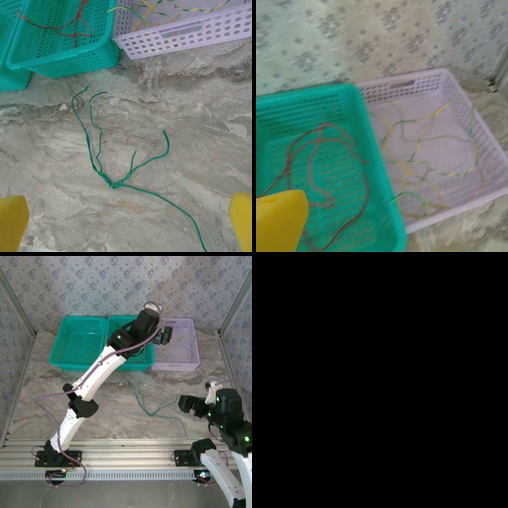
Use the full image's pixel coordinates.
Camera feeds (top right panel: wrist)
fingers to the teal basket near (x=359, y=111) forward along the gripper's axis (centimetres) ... 33
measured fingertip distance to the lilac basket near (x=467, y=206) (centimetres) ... 30
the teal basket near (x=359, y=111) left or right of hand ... left
